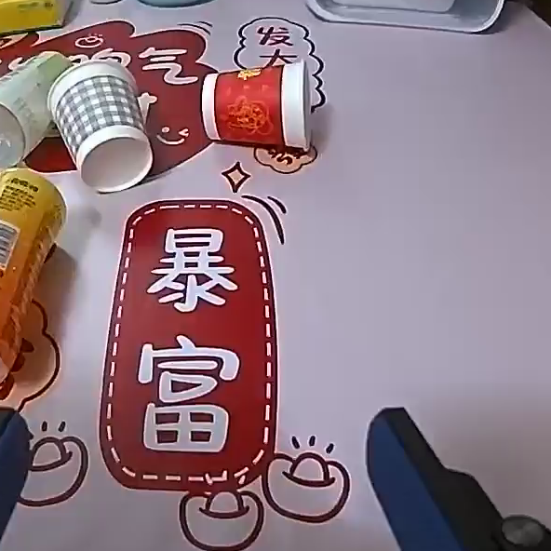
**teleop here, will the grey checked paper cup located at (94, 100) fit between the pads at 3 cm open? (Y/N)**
N

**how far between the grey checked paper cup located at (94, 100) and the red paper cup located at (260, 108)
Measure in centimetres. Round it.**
12 cm

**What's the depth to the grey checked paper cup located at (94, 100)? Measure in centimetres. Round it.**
39 cm

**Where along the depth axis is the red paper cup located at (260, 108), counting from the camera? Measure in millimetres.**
399 mm

